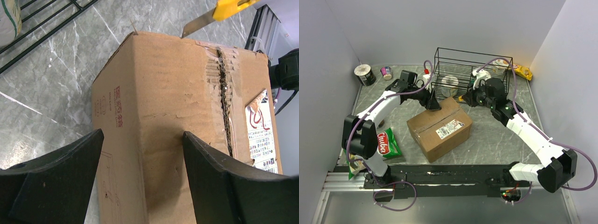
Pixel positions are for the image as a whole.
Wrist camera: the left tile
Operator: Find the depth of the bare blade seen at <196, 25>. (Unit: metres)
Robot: 0.150 metres
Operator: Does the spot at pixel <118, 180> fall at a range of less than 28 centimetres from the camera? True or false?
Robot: true
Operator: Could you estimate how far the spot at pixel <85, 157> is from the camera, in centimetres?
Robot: 11.3 centimetres
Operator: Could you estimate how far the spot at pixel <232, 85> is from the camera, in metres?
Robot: 0.184 metres
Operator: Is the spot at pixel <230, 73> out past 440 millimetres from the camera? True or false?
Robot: false
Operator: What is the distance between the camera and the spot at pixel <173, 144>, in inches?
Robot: 5.7 inches
